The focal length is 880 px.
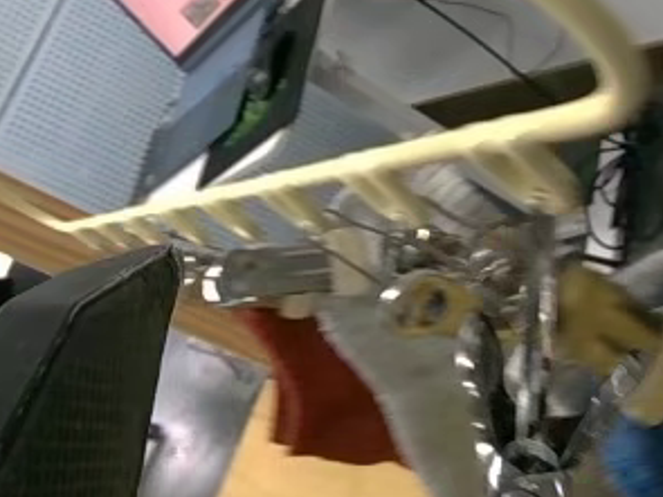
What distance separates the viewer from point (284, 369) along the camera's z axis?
12.84 inches

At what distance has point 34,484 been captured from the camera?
0.069 meters

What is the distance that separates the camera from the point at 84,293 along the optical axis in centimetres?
8.4

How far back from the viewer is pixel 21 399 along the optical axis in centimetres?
7.0

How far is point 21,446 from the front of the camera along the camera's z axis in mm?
67
